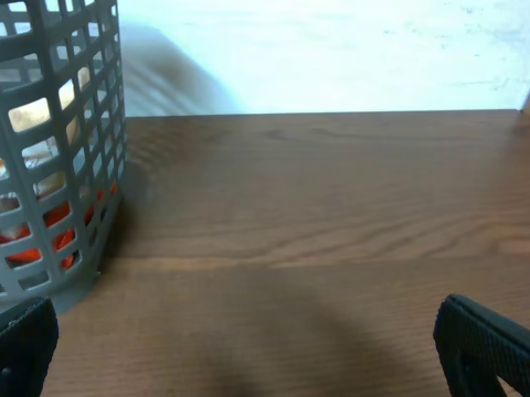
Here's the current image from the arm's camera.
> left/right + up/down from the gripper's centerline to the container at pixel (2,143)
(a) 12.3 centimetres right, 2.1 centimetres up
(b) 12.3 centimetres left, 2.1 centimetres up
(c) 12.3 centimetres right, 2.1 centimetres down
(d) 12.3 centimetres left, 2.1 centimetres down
(b) 12.3 centimetres left, 2.1 centimetres up
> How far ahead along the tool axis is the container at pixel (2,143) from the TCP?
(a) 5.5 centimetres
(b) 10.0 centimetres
(b) 10.0 centimetres
